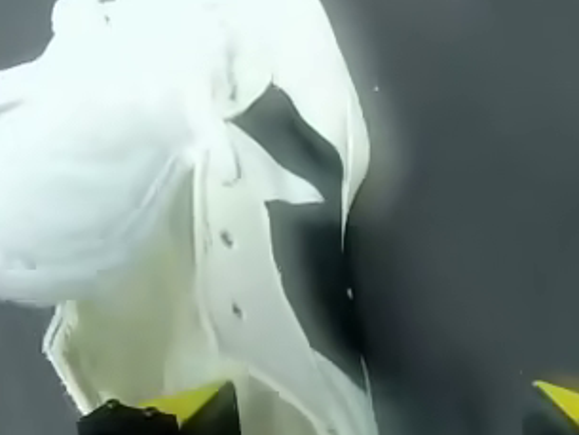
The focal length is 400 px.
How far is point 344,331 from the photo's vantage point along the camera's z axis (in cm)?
17.8

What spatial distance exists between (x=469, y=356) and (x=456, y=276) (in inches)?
1.60

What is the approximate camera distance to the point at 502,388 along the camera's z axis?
0.549 ft

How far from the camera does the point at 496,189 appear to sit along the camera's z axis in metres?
0.173

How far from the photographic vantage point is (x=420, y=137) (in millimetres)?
179

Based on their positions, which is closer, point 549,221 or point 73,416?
point 549,221

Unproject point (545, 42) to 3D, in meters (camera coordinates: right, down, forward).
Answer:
(0.133, -0.101, 0.173)

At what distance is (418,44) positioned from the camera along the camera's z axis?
18.1 centimetres

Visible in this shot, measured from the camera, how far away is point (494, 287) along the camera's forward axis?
17.1cm

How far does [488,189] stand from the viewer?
174mm

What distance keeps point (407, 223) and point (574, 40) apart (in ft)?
0.488

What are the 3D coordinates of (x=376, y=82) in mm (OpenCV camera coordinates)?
(39, -65, 182)

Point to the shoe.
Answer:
[156, 183]

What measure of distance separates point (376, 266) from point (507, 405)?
102 millimetres

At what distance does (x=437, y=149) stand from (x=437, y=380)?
11.2cm

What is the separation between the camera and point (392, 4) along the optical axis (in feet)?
0.602

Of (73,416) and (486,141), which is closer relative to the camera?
(486,141)
